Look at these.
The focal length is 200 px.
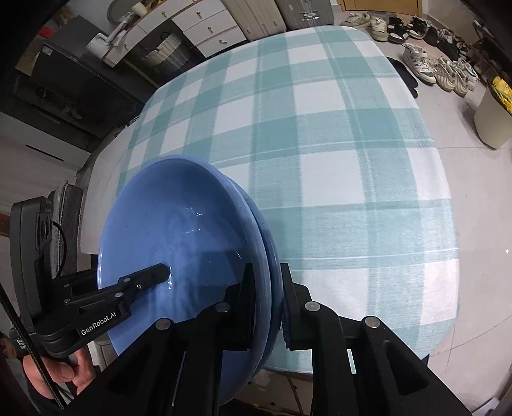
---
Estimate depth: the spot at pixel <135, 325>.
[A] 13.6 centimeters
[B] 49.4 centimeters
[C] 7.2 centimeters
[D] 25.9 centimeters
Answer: A
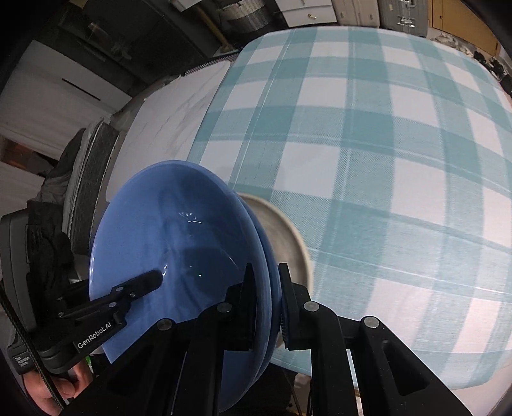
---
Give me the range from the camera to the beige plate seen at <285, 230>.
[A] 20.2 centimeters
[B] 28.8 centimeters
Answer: A
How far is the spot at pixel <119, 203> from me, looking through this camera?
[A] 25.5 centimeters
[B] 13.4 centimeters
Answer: B
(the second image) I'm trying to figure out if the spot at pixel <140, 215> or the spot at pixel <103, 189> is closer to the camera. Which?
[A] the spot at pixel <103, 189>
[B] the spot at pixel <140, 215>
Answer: B
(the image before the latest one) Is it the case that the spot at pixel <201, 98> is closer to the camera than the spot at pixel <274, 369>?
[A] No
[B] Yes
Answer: A
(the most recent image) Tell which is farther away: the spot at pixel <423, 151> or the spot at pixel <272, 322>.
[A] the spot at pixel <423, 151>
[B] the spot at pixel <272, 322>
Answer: A
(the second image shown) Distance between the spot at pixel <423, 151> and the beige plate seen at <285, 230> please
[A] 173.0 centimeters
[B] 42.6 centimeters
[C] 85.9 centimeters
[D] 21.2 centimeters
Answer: D
